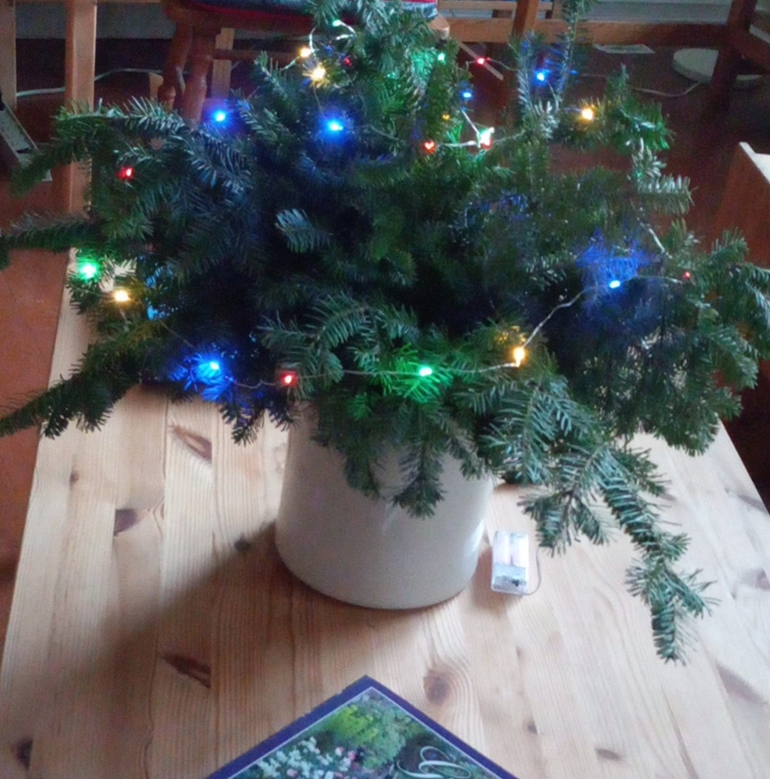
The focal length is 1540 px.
the battery pack located at (510, 562) breadth (centimetres) ... 4
viewer distance to the battery pack located at (510, 562) (centimetres) ... 152
